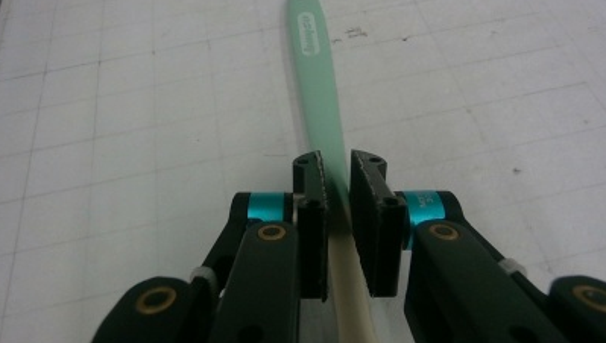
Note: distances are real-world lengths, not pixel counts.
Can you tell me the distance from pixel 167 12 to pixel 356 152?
11.9 cm

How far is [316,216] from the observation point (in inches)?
2.71

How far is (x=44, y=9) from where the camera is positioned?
0.16m

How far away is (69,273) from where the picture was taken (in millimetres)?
105

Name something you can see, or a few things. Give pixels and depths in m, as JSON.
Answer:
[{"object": "slim mint-green plastic handle", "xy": [316, 70], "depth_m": 0.131}]

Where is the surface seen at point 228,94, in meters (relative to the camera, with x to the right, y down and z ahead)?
(-0.030, -0.031, 0.132)

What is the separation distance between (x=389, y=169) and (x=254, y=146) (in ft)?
0.16

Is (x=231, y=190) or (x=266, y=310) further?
(x=231, y=190)

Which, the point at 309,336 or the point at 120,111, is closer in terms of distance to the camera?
the point at 309,336

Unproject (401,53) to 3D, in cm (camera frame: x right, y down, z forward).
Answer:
(4.1, -4.9, 13.7)

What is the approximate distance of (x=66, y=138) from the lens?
126mm

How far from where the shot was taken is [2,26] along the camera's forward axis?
0.15 metres

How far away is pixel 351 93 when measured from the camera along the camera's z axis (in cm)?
13.0

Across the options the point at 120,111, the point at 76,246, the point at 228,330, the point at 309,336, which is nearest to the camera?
the point at 228,330

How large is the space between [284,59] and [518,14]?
0.10 metres

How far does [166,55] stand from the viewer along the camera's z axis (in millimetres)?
141

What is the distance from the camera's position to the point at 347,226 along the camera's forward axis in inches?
3.63

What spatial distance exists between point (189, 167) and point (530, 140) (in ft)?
0.41
